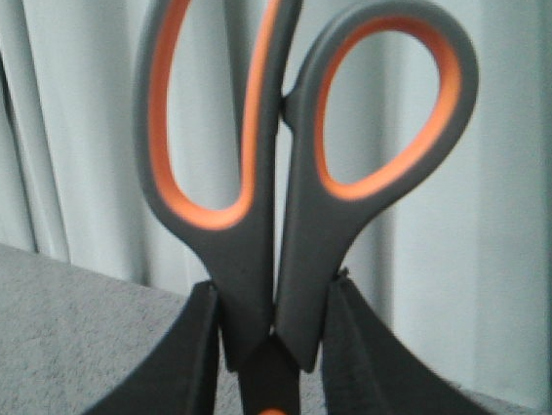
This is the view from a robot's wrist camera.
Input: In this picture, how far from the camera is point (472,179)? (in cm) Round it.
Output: Roughly 37 centimeters.
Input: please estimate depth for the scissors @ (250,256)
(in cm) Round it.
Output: Its depth is about 11 centimeters.
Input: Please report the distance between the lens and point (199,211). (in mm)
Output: Somewhere near 110 millimeters.
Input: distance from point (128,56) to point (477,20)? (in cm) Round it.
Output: Best guess: 37 centimeters.
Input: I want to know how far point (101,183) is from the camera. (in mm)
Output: Looks like 565 millimeters.
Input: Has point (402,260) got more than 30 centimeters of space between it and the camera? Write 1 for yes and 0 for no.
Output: 1
